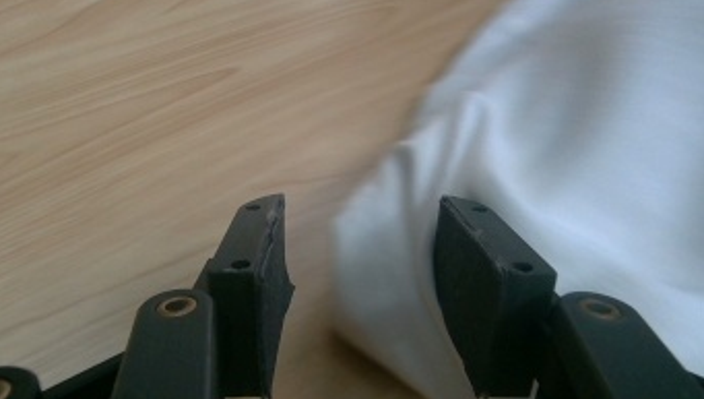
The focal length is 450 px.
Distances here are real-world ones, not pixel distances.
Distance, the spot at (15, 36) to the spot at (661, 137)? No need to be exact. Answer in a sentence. The distance from the spot at (15, 36) to the spot at (661, 137) is 281 mm.
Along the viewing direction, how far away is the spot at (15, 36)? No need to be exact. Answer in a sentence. The range from the camera to the spot at (15, 36) is 182 mm.
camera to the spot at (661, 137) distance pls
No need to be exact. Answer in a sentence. The spot at (661, 137) is at a depth of 204 mm.
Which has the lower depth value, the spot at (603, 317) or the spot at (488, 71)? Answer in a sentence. Weighing the spot at (603, 317) against the spot at (488, 71) for camera distance, the nearer is the spot at (603, 317).
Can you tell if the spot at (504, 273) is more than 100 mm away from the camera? no
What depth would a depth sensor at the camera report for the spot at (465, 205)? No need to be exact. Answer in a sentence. Seen from the camera, the spot at (465, 205) lies at a depth of 105 mm.
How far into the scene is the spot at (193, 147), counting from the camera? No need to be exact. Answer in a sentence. Along the camera's viewing axis, the spot at (193, 147) is 172 mm out.
